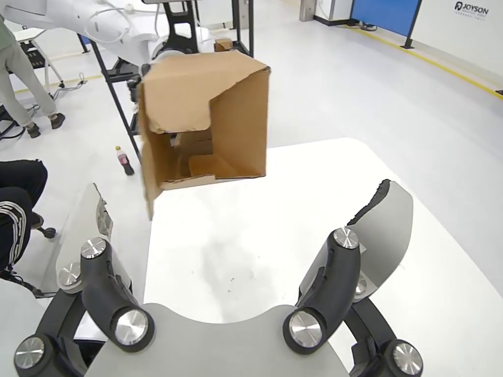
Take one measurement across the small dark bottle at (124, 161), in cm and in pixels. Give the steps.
Real size ≈ 24.4 cm
Opposite edges: (116, 145), (131, 175)
Apparent size = √((131 - 116)² + (175 - 145)²) = 34 px
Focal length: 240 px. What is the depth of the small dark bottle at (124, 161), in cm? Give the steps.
Depth = focal length × real size / apparent size = 240 × 24.4 / 34 = 172.2 cm
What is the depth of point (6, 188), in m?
0.853
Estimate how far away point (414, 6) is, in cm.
267.5
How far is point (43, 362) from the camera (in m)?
0.063
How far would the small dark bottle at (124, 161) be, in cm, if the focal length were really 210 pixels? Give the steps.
Depth = focal length × real size / apparent size = 210 × 24.4 / 34 = 150.7 cm
